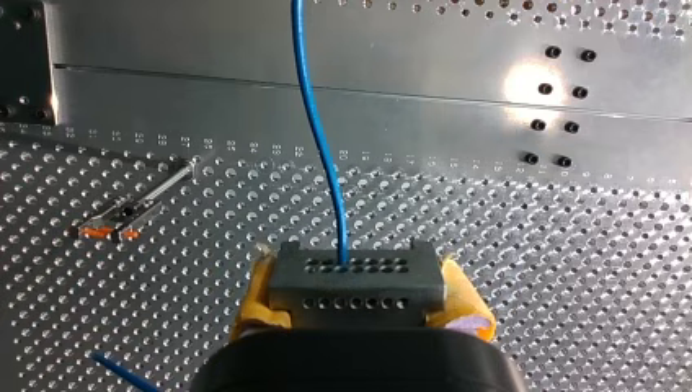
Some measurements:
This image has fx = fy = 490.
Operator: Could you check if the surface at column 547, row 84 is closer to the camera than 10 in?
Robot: No
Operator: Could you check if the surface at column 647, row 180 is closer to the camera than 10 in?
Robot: No
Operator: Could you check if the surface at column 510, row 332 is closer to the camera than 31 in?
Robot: Yes
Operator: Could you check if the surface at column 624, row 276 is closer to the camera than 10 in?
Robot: No
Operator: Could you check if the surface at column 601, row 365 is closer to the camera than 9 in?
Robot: No
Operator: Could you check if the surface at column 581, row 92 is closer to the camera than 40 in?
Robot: Yes
